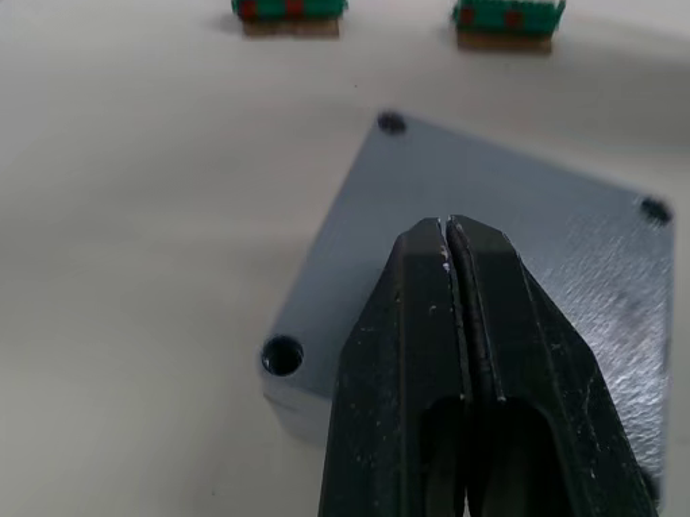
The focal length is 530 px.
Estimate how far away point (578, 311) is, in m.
0.105
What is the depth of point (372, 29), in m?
0.234
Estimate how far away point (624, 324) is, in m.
0.104
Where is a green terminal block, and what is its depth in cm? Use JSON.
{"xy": [490, 20], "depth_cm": 22.6}
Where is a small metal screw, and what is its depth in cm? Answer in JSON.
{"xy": [655, 209], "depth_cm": 12.3}
